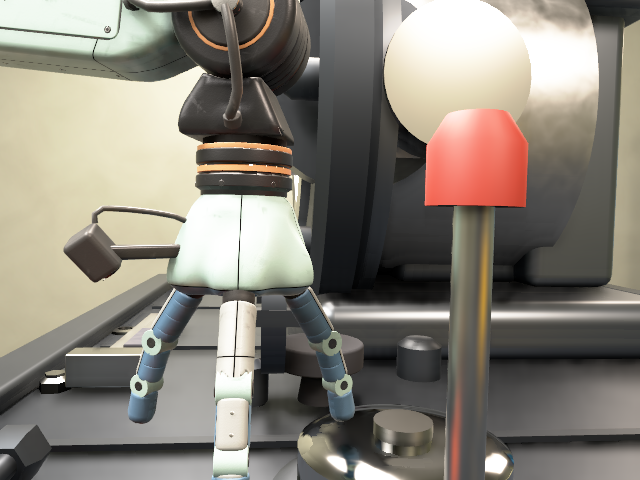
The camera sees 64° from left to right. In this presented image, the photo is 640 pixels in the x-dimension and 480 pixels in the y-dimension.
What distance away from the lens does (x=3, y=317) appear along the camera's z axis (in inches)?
108.07

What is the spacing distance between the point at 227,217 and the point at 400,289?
770 mm

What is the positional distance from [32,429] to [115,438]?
9.4 centimetres

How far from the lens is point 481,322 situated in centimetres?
24.9

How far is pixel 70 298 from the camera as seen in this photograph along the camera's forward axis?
2773 millimetres

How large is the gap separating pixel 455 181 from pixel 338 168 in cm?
57.5

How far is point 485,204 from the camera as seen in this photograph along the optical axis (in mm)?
232

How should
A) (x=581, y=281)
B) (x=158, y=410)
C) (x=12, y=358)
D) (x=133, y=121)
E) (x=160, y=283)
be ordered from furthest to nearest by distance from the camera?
(x=133, y=121)
(x=160, y=283)
(x=581, y=281)
(x=12, y=358)
(x=158, y=410)

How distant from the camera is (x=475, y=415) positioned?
25.1 centimetres

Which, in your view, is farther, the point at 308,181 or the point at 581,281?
the point at 581,281

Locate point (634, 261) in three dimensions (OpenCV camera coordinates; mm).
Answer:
(1877, 128, 3068)

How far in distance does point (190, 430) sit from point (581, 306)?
0.704m

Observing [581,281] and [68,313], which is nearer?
[581,281]

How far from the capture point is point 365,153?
800 millimetres

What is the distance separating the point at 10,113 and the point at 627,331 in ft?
9.607

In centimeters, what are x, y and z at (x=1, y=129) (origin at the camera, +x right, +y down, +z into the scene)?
(-167.1, -58.0, 269.7)

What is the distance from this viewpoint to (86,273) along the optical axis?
26.9 cm

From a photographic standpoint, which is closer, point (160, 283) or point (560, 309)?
point (560, 309)

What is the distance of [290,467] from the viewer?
0.420 meters

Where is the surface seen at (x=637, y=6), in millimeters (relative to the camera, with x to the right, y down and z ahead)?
(631, -464, 1021)

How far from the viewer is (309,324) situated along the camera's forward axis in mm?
350

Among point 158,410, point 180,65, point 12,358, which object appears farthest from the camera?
point 12,358

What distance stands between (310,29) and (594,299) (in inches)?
28.02
